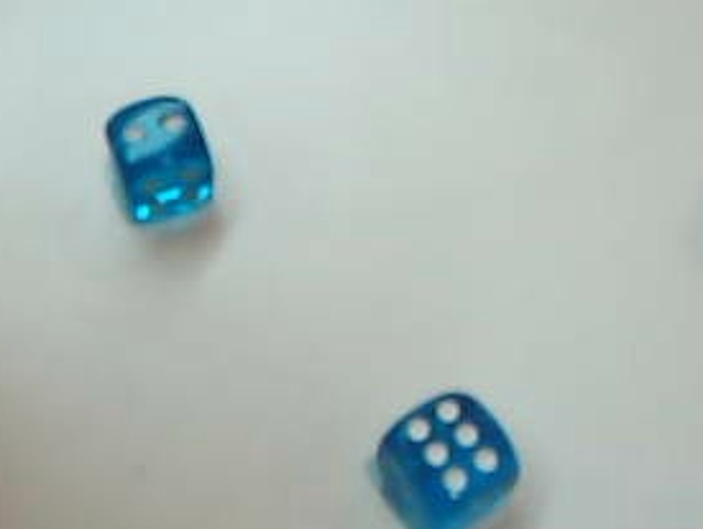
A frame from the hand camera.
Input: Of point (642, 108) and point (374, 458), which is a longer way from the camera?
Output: point (642, 108)
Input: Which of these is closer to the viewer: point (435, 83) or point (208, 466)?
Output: point (208, 466)
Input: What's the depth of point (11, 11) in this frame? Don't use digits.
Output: one hundred sixty-eight millimetres
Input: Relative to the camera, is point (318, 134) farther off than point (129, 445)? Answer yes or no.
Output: yes
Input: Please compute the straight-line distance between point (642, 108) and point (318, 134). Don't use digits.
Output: forty-five millimetres
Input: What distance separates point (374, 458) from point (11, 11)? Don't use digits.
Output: eighty-six millimetres
